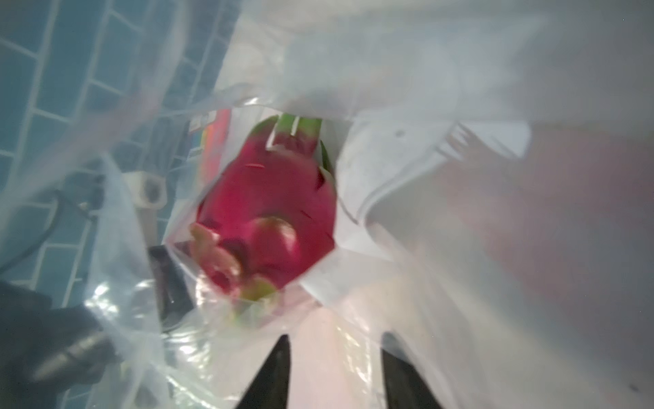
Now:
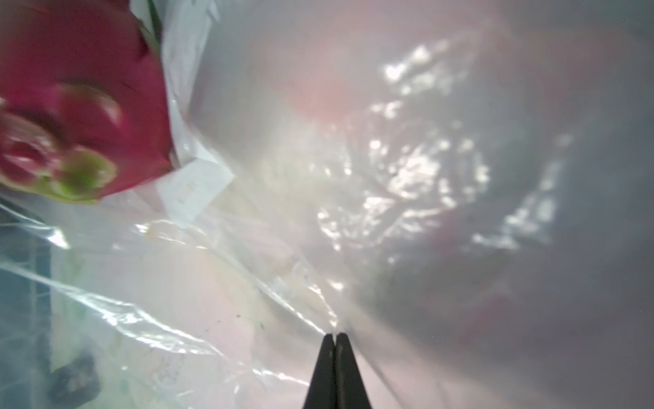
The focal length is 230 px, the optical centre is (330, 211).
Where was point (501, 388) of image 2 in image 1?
out of view
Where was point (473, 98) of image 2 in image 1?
out of view
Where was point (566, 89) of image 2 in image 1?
out of view
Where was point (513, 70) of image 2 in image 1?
out of view
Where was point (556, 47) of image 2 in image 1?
out of view
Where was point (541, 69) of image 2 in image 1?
out of view
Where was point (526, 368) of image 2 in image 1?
out of view
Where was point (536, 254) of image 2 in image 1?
out of view
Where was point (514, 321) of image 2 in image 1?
out of view
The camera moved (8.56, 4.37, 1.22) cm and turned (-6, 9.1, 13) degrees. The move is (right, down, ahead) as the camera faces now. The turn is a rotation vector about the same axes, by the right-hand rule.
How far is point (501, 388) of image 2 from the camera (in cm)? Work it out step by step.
In image 1: out of view, so can't triangulate
Depth ≈ 8.7 cm
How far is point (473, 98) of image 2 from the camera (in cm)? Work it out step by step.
In image 1: out of view, so can't triangulate
Depth ≈ 8.6 cm
